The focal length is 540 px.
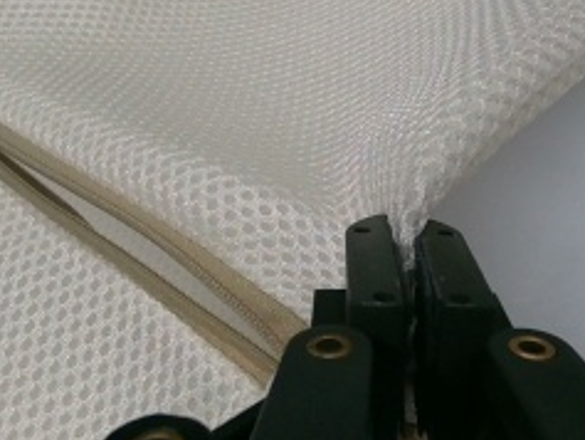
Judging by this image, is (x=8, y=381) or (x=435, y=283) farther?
(x=8, y=381)

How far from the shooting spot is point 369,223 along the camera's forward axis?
0.358 ft

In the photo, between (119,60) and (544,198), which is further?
(119,60)

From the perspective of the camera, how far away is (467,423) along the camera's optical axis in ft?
0.244

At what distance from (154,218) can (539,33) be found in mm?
116

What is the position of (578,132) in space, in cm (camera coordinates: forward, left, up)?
(17.3, -9.7, 3.0)

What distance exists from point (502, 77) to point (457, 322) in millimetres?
80

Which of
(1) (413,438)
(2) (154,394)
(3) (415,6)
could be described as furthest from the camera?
(3) (415,6)

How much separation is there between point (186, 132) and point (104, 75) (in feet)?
0.159

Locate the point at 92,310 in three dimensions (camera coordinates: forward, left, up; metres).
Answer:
(0.140, 0.050, -0.023)

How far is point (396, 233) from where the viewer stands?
0.363ft

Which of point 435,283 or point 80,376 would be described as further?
point 80,376

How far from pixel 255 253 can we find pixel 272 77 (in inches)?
3.81

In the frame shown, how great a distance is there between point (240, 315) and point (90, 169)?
3.02 inches

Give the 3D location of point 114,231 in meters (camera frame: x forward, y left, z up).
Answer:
(0.160, 0.050, -0.003)

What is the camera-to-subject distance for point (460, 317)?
0.073 meters

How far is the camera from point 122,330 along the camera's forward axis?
13.2cm

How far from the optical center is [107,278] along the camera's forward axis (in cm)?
14.6

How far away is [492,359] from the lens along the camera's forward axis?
0.215 feet

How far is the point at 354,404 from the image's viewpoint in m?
0.060

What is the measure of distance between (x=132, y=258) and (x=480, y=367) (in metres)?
0.107

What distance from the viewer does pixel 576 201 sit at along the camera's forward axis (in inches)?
6.30

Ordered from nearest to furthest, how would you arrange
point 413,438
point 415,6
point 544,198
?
point 413,438 → point 544,198 → point 415,6
